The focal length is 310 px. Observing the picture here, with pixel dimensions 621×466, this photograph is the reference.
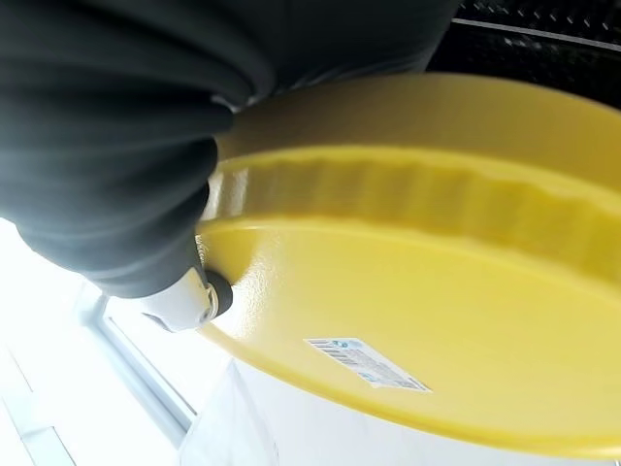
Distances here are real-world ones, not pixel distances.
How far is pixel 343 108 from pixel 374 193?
22mm

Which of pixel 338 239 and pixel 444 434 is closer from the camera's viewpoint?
pixel 338 239

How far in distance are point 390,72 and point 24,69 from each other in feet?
0.243

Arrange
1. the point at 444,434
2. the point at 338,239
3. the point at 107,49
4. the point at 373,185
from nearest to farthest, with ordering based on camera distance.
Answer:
1. the point at 107,49
2. the point at 373,185
3. the point at 338,239
4. the point at 444,434

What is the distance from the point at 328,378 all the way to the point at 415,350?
0.311 feet

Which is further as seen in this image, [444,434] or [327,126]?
[444,434]

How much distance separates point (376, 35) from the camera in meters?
0.070

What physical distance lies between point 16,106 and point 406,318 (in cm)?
11.7

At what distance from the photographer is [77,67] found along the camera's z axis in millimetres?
39

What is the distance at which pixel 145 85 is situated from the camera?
0.046m

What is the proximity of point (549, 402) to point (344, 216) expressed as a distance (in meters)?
0.151

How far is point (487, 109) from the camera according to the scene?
59 millimetres

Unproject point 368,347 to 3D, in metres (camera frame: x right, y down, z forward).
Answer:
(0.034, 0.047, 0.145)

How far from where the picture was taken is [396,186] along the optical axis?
0.060 meters

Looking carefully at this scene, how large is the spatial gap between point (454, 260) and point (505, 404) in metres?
0.122

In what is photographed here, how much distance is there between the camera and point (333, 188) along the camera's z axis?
64 millimetres

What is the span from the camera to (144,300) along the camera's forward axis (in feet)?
0.287

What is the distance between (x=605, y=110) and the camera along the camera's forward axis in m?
0.057

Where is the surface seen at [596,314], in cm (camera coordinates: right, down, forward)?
(8.3, 1.8, 8.5)

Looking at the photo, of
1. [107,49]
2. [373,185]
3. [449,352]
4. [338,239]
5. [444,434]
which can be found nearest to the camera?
[107,49]

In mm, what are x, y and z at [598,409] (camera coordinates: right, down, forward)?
(130, 69, 130)

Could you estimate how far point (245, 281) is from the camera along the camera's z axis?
12.7cm

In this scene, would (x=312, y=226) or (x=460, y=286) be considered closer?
(x=312, y=226)
